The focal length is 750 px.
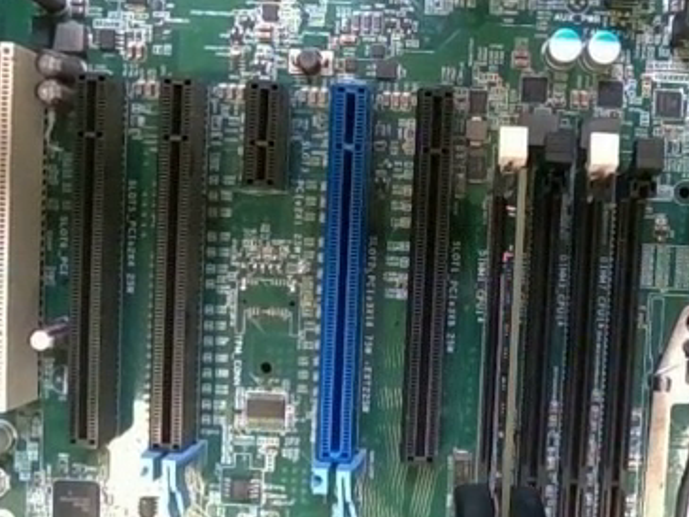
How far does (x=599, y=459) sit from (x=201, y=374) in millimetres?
102

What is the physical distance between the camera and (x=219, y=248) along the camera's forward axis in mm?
191

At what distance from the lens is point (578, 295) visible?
0.580ft

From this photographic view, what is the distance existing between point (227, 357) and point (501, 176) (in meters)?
0.08

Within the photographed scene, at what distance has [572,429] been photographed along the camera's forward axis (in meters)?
0.18

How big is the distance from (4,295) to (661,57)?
6.55 inches

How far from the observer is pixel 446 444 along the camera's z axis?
18.4 cm

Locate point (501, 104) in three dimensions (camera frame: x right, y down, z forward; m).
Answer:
(0.039, -0.038, 0.181)

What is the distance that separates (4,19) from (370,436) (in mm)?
137

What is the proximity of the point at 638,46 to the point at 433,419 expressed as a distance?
105 mm

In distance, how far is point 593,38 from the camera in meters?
0.17

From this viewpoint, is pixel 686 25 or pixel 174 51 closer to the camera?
pixel 686 25

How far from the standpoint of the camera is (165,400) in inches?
7.27

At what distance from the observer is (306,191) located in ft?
0.62

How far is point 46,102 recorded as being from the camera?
7.27 inches

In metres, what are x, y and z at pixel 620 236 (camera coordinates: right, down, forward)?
(0.067, -0.005, 0.174)

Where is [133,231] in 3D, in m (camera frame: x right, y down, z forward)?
(-0.052, -0.007, 0.193)

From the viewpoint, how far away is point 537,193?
176mm

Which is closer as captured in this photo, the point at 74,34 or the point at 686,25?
the point at 686,25

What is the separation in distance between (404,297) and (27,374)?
0.306 ft
